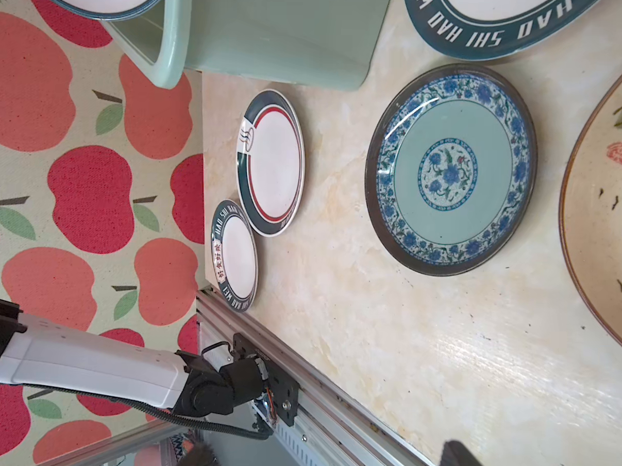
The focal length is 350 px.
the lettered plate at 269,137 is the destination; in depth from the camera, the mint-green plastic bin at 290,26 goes farther
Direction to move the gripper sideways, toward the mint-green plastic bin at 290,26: left.
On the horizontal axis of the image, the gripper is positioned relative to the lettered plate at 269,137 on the right.
